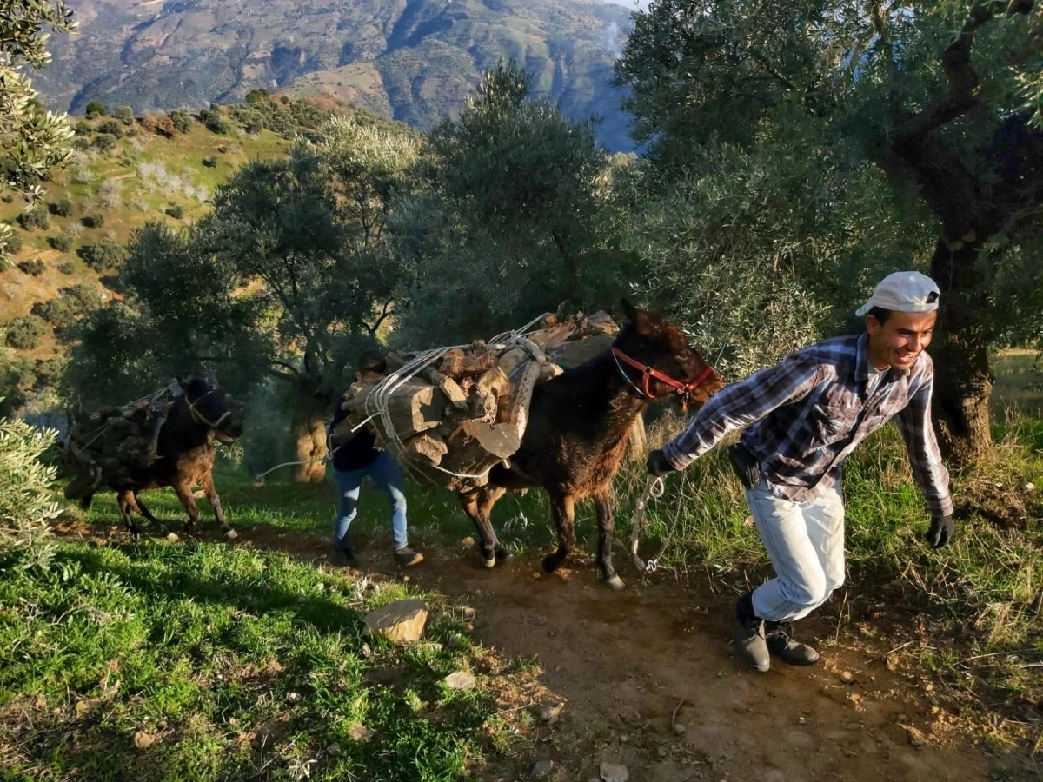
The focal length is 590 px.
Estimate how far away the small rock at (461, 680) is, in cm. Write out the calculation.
Edges: (443, 680), (475, 680)
True span: about 23.2 cm
Apparent span = 475 - 443 = 32 px
Depth = focal length * true span / apparent span = 590 * 23.2 / 32 = 427.8 cm
